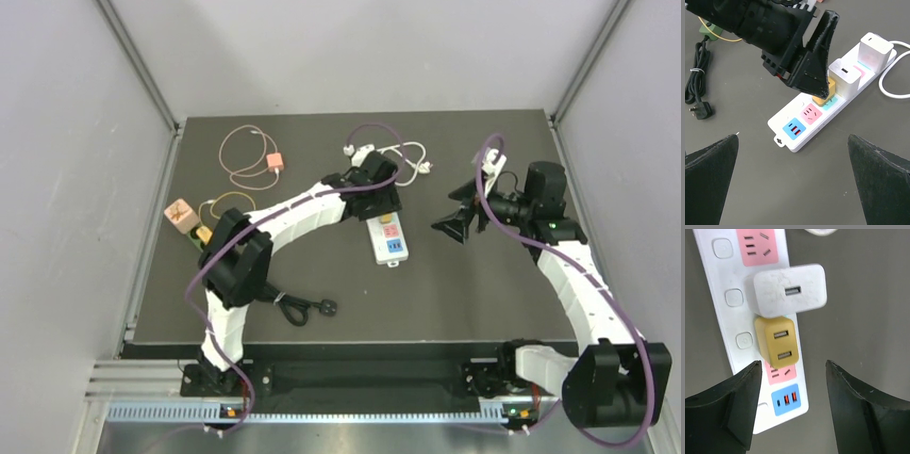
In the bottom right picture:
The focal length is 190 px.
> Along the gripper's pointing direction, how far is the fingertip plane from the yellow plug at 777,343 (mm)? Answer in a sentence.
Measured along the approach axis, the fingertips are short of the yellow plug at 777,343 by 14 mm.
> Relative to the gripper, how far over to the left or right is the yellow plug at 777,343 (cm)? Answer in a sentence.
To line the gripper up with the yellow plug at 777,343, it needs to move 1.3 cm to the left.
